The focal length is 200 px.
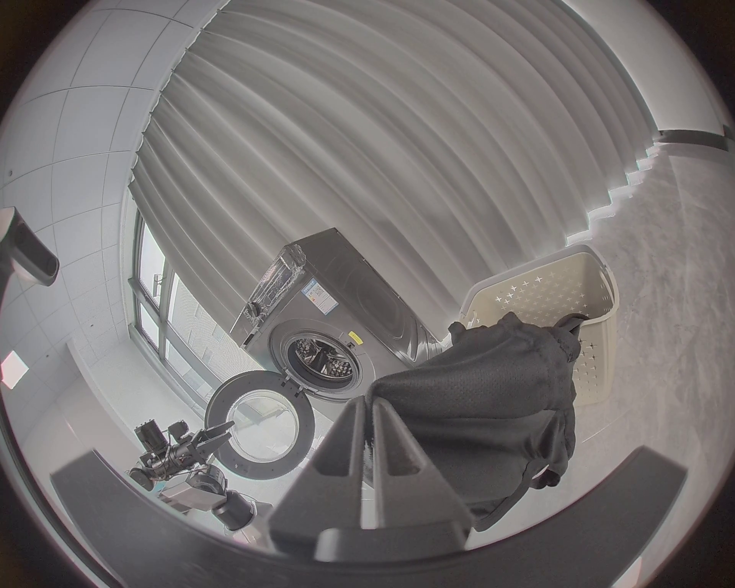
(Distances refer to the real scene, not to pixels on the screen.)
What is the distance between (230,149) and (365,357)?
1.315 meters

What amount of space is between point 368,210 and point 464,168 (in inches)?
18.26

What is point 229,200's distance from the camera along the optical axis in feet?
3.238

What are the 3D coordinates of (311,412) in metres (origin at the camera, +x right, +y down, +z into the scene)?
(-0.246, 0.525, 0.782)

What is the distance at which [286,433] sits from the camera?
2.208ft

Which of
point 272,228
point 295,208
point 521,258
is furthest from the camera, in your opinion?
point 272,228

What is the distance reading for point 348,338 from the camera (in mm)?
645

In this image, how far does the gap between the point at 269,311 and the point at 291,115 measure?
91.0 centimetres

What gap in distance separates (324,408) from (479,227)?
1.126 metres

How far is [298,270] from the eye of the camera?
558 mm

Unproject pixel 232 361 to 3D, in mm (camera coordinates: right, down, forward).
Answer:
(-1630, 823, 2042)

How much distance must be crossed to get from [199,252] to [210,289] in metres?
0.276

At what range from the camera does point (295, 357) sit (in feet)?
2.701

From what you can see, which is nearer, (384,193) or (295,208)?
(384,193)

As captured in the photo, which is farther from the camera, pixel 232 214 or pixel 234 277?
pixel 234 277

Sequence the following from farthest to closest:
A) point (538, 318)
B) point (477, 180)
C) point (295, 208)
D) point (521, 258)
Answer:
point (295, 208) → point (521, 258) → point (477, 180) → point (538, 318)

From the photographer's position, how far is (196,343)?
6.797ft

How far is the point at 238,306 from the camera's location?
124.4cm

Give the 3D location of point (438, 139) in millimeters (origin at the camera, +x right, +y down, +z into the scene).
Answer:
(294, -642, 675)

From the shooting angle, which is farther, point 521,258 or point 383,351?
point 521,258

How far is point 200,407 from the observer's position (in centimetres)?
262.4

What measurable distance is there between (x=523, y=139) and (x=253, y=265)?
157.4cm

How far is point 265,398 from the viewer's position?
674mm
